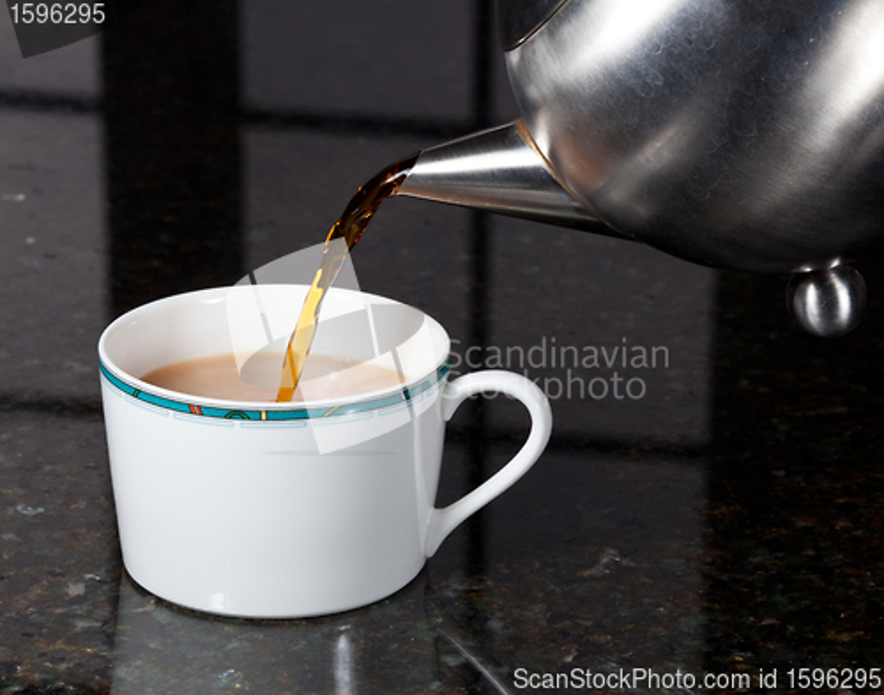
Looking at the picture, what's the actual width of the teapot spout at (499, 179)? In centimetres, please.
About 2.3 centimetres.
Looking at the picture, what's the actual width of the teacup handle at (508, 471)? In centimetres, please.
About 2.5 centimetres.
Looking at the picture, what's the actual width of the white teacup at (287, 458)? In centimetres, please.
About 7.9 centimetres.
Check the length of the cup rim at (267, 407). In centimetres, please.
About 8.1 centimetres.
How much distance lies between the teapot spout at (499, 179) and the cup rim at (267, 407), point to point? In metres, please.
About 0.081 metres.
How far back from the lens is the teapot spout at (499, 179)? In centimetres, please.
About 49.7 centimetres.
